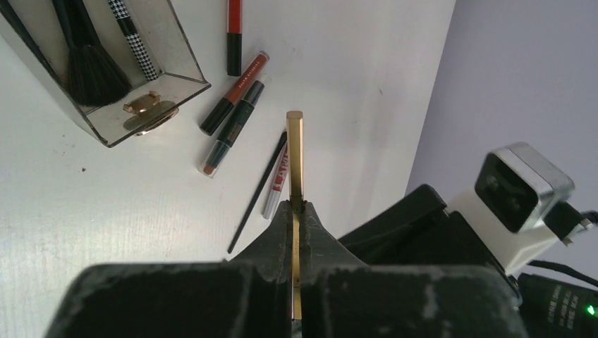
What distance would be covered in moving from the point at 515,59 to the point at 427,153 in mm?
275

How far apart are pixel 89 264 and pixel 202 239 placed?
106 millimetres

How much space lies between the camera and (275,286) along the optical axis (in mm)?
44

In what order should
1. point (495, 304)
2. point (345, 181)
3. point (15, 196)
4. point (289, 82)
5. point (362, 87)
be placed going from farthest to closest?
1. point (345, 181)
2. point (362, 87)
3. point (289, 82)
4. point (15, 196)
5. point (495, 304)

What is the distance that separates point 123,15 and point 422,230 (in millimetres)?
256

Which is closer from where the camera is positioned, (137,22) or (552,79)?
(137,22)

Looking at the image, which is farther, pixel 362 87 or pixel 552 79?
pixel 552 79

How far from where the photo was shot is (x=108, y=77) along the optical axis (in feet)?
0.686

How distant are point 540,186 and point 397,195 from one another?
60.5cm

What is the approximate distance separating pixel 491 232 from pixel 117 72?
0.902 feet

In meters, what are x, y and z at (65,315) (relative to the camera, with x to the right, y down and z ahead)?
(-0.024, 0.015, 0.031)

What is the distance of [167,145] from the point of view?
0.272 m

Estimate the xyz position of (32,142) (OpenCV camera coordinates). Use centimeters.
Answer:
(-17.9, -1.9, 20.1)

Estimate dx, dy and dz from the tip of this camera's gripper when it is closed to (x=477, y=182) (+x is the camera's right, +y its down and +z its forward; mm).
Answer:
(120, -10, 52)

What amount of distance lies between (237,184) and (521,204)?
266mm

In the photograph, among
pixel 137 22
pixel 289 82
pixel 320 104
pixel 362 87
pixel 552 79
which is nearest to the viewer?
pixel 137 22

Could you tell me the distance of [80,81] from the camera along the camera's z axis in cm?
20.0

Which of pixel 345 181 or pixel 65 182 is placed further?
pixel 345 181

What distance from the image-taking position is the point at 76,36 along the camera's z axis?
0.192 m

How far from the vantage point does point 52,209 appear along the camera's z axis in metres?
0.221

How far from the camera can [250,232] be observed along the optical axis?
0.388 metres

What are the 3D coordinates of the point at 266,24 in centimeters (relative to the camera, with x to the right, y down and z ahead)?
(-3.5, -15.2, 31.3)

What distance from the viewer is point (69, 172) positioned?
221 mm

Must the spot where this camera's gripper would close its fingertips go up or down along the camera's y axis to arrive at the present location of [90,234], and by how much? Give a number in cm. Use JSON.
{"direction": "down", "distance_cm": 3.5}

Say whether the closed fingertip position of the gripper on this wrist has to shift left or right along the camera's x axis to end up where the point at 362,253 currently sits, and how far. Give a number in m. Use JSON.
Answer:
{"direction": "right", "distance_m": 0.043}

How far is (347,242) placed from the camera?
0.675 ft

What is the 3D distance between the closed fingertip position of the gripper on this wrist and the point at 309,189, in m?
0.312
